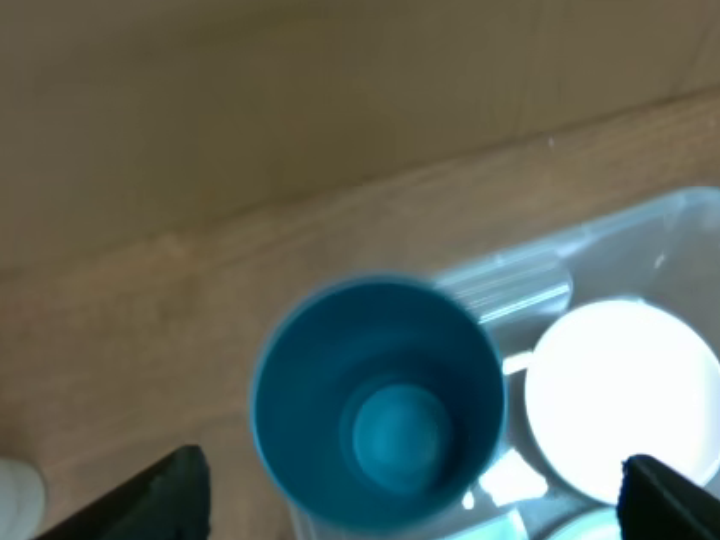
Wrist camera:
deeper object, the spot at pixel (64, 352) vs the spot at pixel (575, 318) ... the spot at pixel (64, 352)
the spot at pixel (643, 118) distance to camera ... 46.0 centimetres
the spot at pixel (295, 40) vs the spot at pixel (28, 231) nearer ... the spot at pixel (295, 40)
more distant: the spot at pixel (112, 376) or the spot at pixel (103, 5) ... the spot at pixel (112, 376)
